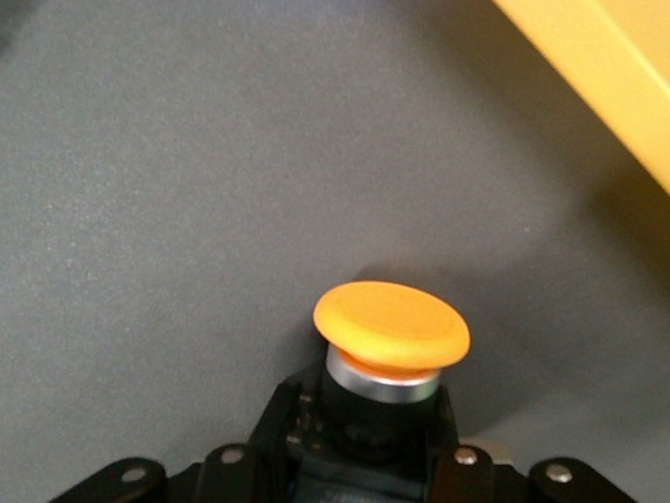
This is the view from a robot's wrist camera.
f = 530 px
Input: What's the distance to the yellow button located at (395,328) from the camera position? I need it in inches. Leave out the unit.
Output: 5.0
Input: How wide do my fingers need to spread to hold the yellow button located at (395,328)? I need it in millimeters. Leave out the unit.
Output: 38
